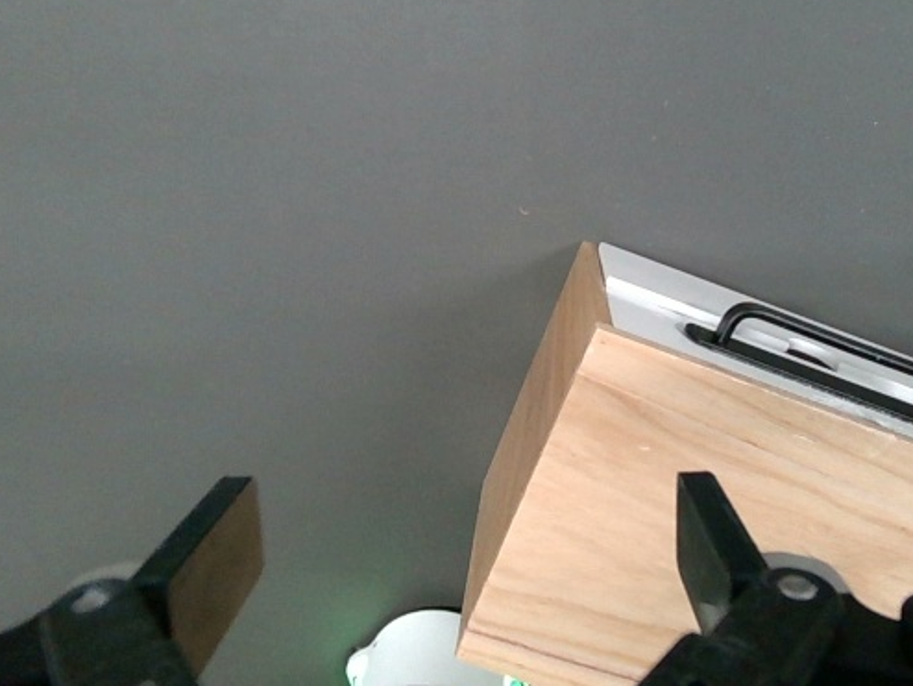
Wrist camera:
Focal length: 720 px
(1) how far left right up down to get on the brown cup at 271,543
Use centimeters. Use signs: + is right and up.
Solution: Not in the image.
